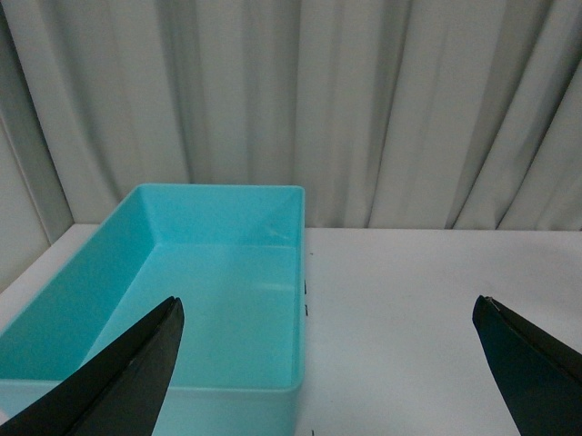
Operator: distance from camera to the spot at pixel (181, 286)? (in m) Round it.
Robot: About 0.48 m
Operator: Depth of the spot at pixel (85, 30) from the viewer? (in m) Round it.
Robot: About 0.46 m
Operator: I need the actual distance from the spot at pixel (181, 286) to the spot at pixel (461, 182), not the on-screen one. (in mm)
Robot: About 452 mm
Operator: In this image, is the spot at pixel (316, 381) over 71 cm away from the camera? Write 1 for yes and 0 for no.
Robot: 0
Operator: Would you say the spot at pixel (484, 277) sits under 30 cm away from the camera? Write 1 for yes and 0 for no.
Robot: 0
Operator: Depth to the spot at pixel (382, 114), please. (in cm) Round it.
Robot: About 52 cm
